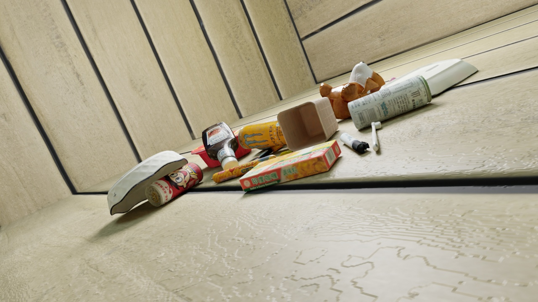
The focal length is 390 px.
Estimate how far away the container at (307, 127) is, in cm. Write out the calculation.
Opposite edges: (283, 134), (334, 115)
Real span across the view ≈ 11.7 cm
Span in the image = sqrt((334 - 283)^2 + (134 - 115)^2) = 54 px
Depth = focal length * real span / span in the image = 390 * 11.7 / 54 = 84.5 cm
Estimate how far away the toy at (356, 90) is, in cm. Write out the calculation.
Opposite edges: (332, 109), (381, 77)
Real span across the view ≈ 15.0 cm
Span in the image = sqrt((381 - 332)^2 + (109 - 77)^2) = 59 px
Depth = focal length * real span / span in the image = 390 * 15.0 / 59 = 99.2 cm
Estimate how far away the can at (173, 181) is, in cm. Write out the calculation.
Opposite edges: (147, 199), (201, 169)
Real span across the view ≈ 13.9 cm
Span in the image = sqrt((201 - 147)^2 + (199 - 169)^2) = 62 px
Depth = focal length * real span / span in the image = 390 * 13.9 / 62 = 87.4 cm
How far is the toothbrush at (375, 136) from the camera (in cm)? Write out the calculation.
Opposite edges: (376, 121), (377, 151)
Real span across the view ≈ 4.8 cm
Span in the image = sqrt((377 - 376)^2 + (151 - 121)^2) = 30 px
Depth = focal length * real span / span in the image = 390 * 4.8 / 30 = 62.4 cm
